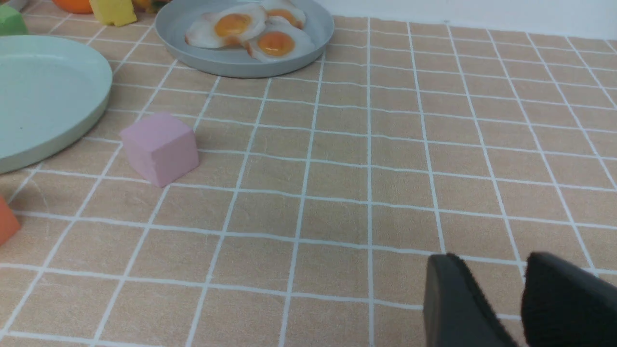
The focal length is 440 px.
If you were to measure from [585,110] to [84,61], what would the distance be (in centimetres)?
47.3

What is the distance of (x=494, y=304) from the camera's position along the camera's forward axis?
25.9 cm

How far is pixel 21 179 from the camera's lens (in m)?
0.308

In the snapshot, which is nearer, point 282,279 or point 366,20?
point 282,279

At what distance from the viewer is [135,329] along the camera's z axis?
234mm

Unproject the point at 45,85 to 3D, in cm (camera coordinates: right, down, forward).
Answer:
(-24.0, -8.5, 38.6)

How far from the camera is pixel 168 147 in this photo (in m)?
0.296

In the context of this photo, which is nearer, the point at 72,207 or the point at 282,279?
the point at 282,279

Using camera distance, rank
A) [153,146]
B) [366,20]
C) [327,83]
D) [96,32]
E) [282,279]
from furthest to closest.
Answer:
1. [366,20]
2. [96,32]
3. [327,83]
4. [153,146]
5. [282,279]

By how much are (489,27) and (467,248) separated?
1.190ft

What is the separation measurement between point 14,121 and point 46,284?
0.170 metres

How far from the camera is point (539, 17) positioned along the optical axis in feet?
1.738

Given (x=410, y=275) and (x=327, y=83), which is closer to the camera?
(x=410, y=275)

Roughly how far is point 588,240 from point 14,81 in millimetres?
480

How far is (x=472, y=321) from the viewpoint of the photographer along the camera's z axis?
86 millimetres

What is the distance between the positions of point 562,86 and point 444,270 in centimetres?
42.9

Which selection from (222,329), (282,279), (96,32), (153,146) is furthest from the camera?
(96,32)

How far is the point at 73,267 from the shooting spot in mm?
260

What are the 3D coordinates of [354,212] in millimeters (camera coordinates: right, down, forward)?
(26, 22, 305)

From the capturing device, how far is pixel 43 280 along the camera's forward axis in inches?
9.92

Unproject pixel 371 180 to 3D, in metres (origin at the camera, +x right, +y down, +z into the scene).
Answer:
(0.040, 0.000, 0.330)

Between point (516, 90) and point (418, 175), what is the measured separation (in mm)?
180

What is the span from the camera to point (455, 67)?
0.465 metres
